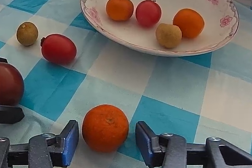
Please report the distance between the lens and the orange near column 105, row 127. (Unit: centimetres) 12.7 centimetres.
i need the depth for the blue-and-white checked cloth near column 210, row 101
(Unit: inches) I'd estimate 7.0 inches.
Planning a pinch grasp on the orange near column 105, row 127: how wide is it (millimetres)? About 30 millimetres across.
